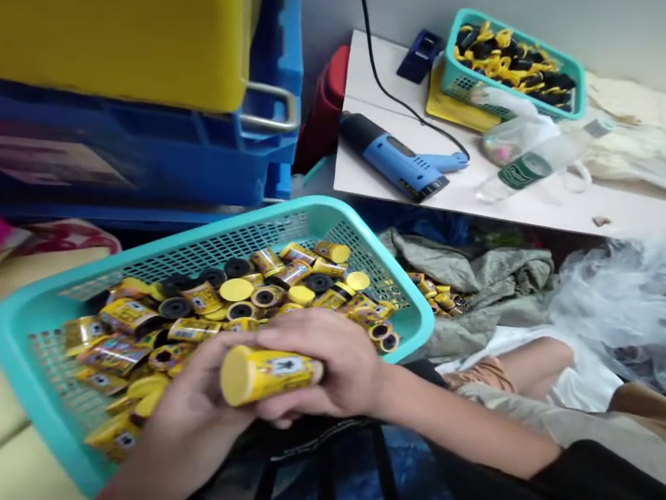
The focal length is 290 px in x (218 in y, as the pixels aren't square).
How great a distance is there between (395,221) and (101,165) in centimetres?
54.6

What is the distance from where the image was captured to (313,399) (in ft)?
0.544

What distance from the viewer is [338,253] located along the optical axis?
0.380 m

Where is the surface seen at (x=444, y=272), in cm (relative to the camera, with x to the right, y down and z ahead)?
(26.4, 6.9, 63.7)

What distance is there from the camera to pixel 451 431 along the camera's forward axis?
0.222m

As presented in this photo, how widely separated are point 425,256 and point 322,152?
45.3 cm

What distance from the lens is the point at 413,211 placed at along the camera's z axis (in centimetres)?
67.3

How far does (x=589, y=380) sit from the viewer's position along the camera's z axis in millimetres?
570

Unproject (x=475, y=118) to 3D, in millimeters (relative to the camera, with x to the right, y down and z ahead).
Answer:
(329, -396, 617)

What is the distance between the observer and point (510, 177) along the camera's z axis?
0.465 metres

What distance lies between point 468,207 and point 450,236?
0.146m

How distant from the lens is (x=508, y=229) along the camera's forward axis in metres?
0.878

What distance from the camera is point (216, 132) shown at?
22.6 centimetres

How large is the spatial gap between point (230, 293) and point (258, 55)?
297 mm

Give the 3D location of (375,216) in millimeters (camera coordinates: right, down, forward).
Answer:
(113, -112, 713)

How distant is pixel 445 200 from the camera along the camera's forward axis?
1.749 ft

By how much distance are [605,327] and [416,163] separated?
612mm

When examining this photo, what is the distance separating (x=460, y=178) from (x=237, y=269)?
476mm
